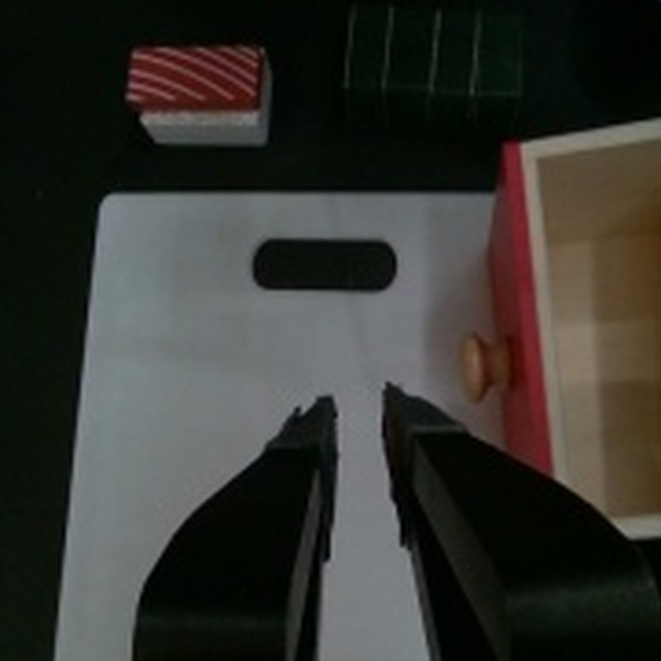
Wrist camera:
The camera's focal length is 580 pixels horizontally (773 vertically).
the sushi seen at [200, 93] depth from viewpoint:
32.1 cm.
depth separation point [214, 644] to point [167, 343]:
25.5 cm.
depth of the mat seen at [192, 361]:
32.0 cm.
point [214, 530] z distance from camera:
8.5 cm.
